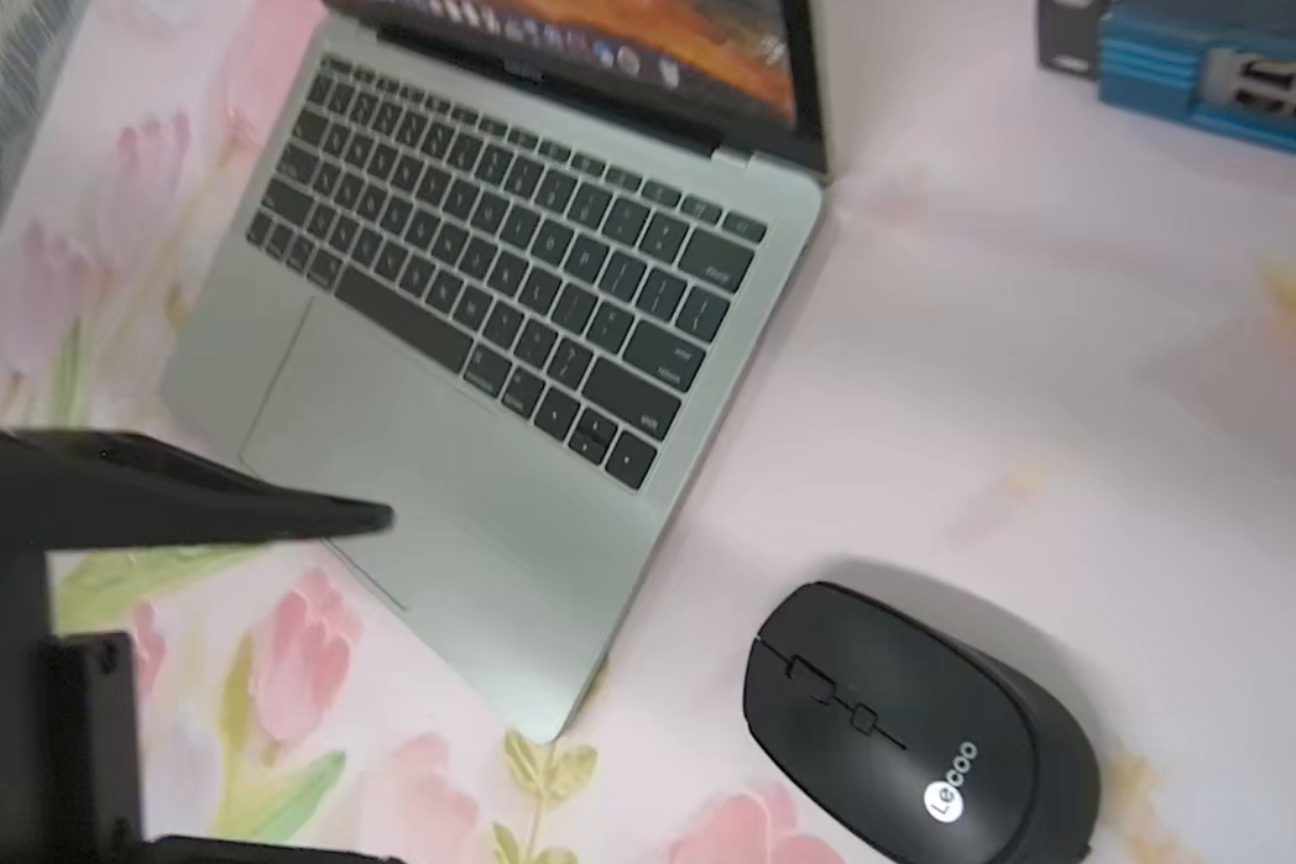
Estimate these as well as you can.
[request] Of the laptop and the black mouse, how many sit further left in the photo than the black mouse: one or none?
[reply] one
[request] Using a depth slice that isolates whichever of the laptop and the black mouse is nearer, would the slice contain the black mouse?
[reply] yes
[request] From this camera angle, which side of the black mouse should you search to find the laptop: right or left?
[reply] left
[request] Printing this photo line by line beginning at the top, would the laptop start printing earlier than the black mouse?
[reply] yes
